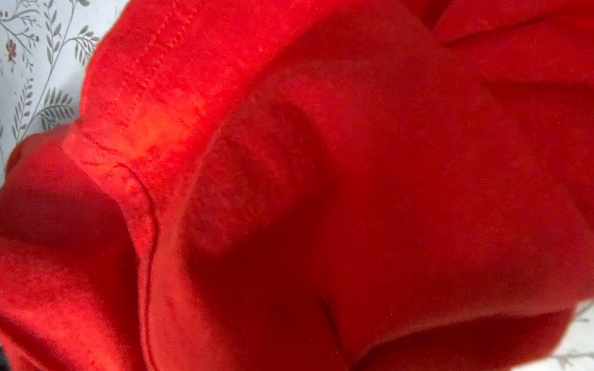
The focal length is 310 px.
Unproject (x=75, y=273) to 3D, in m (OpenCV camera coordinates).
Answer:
(-0.083, 0.032, 0.132)

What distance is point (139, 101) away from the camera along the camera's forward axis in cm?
11.0

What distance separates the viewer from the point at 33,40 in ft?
0.770

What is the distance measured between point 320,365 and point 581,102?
3.83 inches

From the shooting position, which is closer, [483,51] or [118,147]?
[483,51]

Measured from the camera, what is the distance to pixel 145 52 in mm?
107

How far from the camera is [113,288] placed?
5.26 inches

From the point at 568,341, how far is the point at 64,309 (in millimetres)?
184

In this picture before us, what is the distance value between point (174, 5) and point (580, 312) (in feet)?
0.538

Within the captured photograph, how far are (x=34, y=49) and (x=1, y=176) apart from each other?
0.101 metres

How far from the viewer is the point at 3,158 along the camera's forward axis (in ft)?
0.884

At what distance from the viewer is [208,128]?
0.353 ft

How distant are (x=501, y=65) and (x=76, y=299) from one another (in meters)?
0.166

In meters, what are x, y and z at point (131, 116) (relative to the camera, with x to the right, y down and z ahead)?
(-0.054, -0.022, 0.112)

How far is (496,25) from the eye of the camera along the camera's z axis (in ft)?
0.281

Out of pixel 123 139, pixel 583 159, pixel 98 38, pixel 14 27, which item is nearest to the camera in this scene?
pixel 583 159

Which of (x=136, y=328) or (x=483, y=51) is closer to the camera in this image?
(x=483, y=51)

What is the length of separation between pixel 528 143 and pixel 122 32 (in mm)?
127

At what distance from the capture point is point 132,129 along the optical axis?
0.114m

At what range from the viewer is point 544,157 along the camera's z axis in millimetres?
82

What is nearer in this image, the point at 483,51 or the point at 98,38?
the point at 483,51

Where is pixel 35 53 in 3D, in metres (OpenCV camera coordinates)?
(-0.174, -0.084, 0.235)

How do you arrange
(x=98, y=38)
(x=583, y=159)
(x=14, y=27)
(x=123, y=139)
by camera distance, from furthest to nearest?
(x=14, y=27) → (x=98, y=38) → (x=123, y=139) → (x=583, y=159)
